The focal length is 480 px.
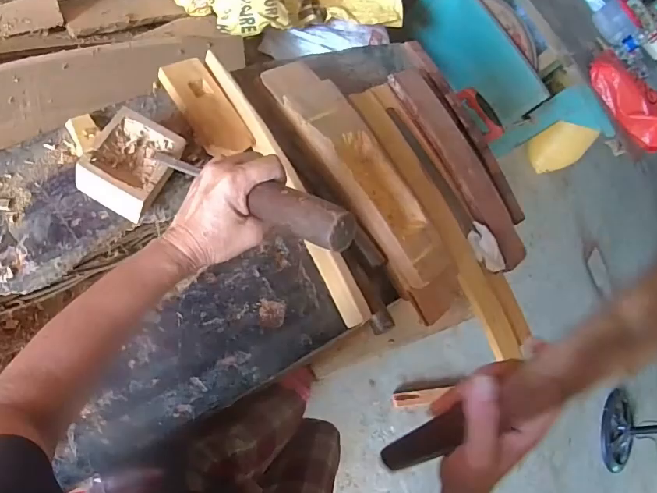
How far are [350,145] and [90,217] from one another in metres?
0.357

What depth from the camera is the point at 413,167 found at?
72.5 cm

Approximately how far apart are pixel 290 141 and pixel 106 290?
0.363m

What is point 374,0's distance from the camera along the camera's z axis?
140.6 cm

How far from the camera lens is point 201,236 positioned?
1.284 feet

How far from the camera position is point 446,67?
1.570 metres

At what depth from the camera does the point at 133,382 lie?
457mm

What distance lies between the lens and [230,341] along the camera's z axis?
522mm

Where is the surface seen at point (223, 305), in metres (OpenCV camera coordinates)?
(-0.119, 0.067, 0.532)

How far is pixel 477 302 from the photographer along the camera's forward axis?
2.352 feet

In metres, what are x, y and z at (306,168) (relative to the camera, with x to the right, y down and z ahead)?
(-0.027, -0.103, 0.635)

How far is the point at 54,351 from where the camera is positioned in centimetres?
29.9

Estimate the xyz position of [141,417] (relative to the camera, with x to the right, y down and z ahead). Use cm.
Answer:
(-19.0, 17.7, 44.7)

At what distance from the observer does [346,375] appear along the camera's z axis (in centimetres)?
130.5

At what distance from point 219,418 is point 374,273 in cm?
27.9

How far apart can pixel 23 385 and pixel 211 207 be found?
20.5cm
